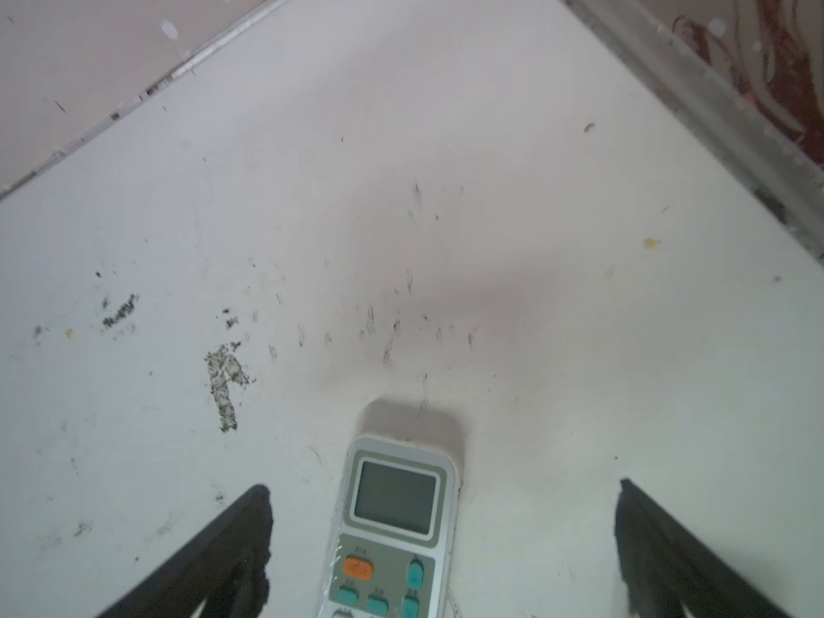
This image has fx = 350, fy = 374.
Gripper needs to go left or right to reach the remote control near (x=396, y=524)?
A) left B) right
A
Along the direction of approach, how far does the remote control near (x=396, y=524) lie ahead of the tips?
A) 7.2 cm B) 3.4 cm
B
